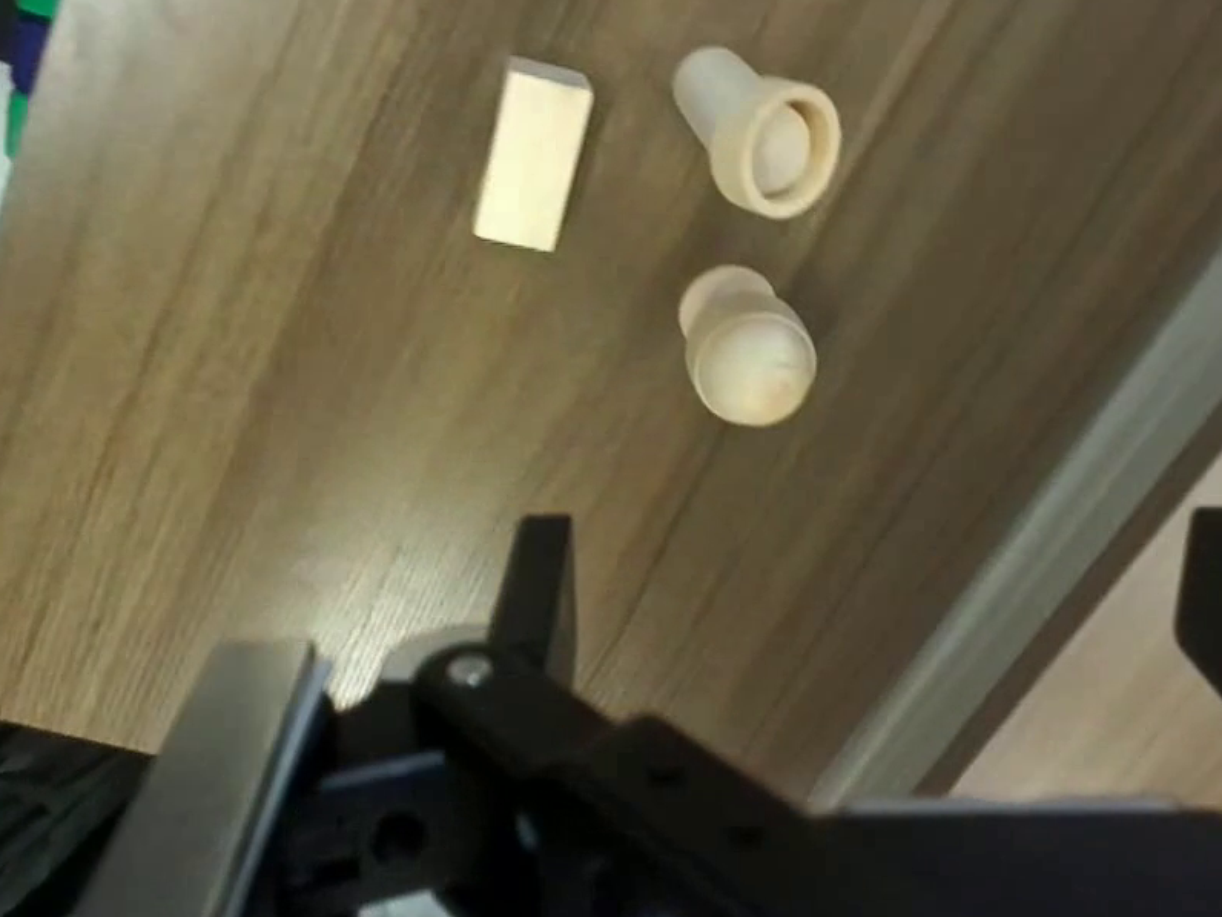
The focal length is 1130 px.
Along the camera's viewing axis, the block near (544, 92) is 39 cm out.
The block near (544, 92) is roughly 3 cm across.
